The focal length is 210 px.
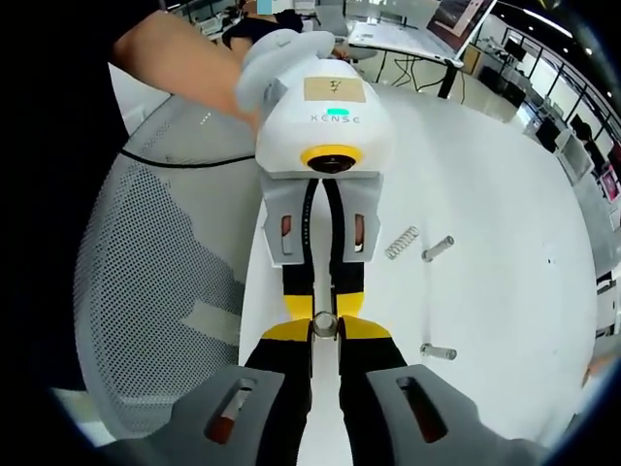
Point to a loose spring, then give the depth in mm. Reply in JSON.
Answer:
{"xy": [403, 242], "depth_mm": 247}

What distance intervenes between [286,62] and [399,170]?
273mm

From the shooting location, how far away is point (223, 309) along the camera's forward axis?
22.2 centimetres

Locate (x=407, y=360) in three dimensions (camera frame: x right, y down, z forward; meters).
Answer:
(0.102, 0.152, 0.187)

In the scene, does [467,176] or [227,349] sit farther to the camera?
[467,176]

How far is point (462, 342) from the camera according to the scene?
0.621 feet

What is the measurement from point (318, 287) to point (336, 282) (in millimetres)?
93

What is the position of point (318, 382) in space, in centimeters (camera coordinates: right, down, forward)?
(0.0, 16.7, 18.0)

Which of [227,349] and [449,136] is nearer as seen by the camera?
[227,349]

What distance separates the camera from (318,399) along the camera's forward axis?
0.170m

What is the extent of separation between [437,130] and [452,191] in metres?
0.172

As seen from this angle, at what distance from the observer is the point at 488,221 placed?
0.865 feet

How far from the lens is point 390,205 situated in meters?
0.273

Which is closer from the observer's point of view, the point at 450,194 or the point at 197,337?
the point at 197,337

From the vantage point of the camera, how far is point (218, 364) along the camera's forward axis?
0.189 metres

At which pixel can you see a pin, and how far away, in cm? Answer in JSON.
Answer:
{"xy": [437, 249], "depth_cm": 20.6}

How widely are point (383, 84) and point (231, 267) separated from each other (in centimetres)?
56.3

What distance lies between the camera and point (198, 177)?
20.6 cm

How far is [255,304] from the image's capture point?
8.56 inches
